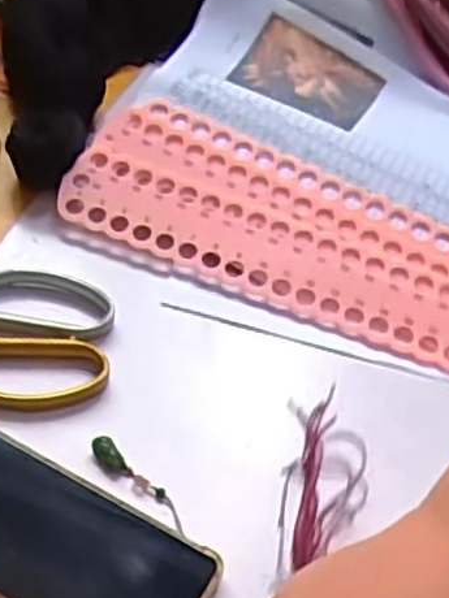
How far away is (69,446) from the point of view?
44.1 centimetres

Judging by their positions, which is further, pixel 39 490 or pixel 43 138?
pixel 43 138

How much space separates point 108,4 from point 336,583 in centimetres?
54.9

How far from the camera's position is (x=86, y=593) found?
0.383 metres

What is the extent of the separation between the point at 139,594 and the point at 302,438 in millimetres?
135

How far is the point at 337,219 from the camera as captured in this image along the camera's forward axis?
570 mm

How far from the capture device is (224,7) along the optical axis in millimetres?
642

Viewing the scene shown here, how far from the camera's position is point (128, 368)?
0.483m

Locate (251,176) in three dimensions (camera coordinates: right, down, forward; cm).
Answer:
(1.6, -7.8, 57.3)

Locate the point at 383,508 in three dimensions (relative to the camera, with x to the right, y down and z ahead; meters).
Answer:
(0.086, 0.114, 0.451)

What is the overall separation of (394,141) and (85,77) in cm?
21.9

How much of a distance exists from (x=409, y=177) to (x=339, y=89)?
0.097 m

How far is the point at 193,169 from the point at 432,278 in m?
0.169

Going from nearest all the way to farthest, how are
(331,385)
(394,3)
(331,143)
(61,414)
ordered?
(61,414)
(331,385)
(331,143)
(394,3)

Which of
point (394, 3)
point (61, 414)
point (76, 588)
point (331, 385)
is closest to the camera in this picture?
point (76, 588)

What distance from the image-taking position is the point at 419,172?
23.20 inches

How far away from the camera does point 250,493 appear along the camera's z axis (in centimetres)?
44.2

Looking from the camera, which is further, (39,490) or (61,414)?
(61,414)

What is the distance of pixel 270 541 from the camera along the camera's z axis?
423mm

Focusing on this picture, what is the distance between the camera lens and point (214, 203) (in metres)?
0.559

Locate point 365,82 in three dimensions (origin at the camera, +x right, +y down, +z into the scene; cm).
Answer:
(9.7, -15.0, 64.6)

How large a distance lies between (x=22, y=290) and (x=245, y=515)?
0.641ft
